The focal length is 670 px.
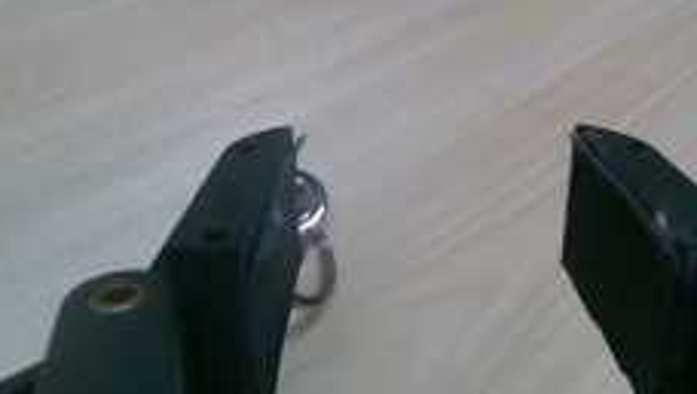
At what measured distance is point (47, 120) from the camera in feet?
0.516

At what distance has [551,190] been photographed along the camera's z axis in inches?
7.69

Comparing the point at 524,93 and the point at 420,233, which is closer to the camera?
the point at 420,233

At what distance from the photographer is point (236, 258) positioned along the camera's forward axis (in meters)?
0.073

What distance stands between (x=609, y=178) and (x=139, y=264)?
10.5cm

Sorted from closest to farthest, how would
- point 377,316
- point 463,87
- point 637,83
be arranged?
point 377,316 < point 463,87 < point 637,83

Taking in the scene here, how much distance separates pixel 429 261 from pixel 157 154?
0.241ft

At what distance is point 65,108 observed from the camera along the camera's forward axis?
0.160 meters

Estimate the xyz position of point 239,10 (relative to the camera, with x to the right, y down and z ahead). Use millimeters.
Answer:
(-31, -54, 187)

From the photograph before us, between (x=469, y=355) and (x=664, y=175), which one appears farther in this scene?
(x=469, y=355)

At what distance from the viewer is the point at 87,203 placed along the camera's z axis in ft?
0.500

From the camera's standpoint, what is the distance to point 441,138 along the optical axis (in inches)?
7.51

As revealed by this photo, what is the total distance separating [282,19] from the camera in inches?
7.50

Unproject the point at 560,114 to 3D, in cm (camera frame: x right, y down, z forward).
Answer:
(6.8, -2.7, 21.0)

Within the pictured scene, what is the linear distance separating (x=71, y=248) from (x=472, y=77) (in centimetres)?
12.4

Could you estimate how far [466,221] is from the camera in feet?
0.597

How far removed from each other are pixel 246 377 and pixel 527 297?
0.382ft
